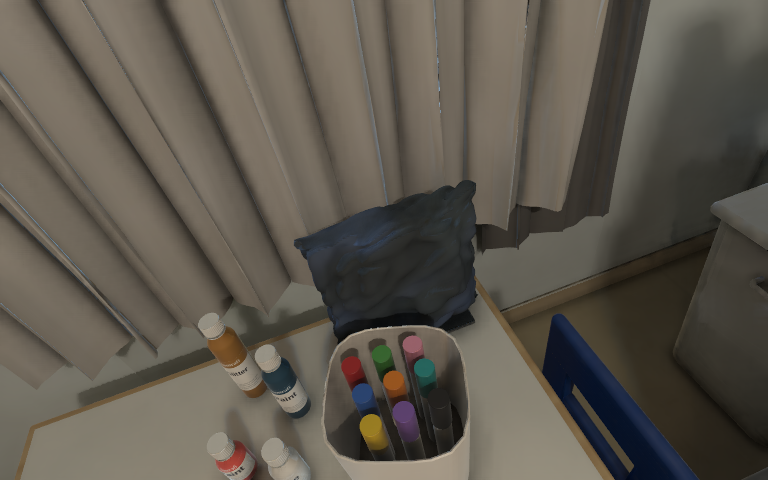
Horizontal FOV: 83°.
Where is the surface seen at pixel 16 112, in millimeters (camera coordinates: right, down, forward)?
(-417, -145, 491)

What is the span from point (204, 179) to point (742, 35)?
1092 millimetres

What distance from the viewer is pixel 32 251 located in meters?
0.614

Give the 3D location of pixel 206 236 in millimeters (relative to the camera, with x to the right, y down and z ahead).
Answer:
(-278, -5, 676)

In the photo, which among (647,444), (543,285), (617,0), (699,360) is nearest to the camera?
(647,444)

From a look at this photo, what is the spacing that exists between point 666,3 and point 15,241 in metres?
1.131

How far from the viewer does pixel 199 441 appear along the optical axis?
2.123 ft

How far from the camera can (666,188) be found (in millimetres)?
1147

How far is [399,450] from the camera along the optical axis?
0.589m

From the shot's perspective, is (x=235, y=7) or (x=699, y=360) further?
(x=699, y=360)

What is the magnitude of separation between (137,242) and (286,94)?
29.7 cm

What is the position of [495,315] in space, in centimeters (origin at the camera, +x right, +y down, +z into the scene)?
(18.7, 12.7, 72.7)

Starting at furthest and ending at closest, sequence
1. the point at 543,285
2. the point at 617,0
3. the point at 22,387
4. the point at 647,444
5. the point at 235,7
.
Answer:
the point at 543,285, the point at 22,387, the point at 617,0, the point at 647,444, the point at 235,7

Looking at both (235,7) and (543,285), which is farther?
(543,285)

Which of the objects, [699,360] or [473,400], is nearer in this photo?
[473,400]

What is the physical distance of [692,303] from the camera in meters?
1.014

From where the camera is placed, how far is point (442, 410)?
0.440 meters

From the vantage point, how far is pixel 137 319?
70.8cm

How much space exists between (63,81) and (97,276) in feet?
0.913

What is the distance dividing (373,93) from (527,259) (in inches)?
28.75

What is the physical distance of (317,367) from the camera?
70.7 centimetres

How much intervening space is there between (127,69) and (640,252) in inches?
53.72

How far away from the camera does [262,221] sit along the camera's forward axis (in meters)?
0.720
